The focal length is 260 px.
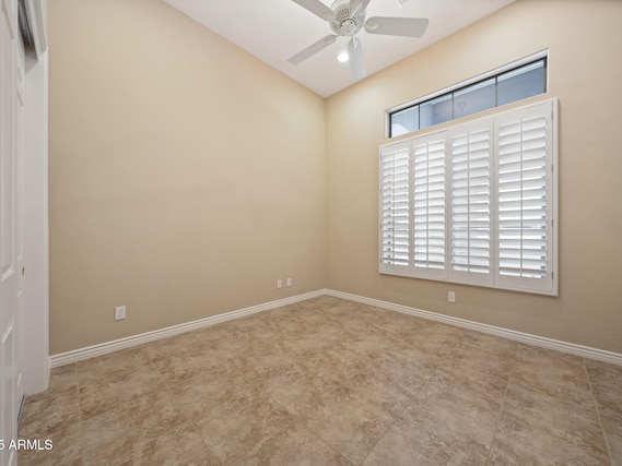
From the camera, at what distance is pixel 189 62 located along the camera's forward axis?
284 cm

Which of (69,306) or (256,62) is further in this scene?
(256,62)

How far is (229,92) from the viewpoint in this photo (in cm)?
314

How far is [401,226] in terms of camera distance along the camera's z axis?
3325 millimetres

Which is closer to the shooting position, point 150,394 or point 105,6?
point 150,394

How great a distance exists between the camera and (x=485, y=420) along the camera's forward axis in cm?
142

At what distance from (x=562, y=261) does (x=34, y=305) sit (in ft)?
13.4

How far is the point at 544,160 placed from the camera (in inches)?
88.2

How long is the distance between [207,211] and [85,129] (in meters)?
1.19

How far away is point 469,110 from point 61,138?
388 cm

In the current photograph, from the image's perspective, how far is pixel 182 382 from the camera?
6.21 feet

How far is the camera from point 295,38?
119 inches

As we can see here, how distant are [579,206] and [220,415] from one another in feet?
10.5

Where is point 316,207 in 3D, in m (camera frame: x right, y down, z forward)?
(0.11, -0.41, 4.18)

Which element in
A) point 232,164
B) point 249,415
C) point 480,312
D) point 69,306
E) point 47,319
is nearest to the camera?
point 249,415

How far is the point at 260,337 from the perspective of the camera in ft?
8.65

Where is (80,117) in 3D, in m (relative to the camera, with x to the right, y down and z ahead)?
(-1.91, -0.96, 2.24)

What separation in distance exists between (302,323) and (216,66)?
315 cm

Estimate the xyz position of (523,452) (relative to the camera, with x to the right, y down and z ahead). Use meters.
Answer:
(1.05, 1.09, 1.22)

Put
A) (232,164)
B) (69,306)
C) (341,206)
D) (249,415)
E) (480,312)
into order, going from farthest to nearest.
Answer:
(341,206)
(232,164)
(480,312)
(69,306)
(249,415)

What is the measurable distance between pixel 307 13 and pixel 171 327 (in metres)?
3.52

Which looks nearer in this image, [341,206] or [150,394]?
[150,394]

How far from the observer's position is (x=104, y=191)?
2.35m
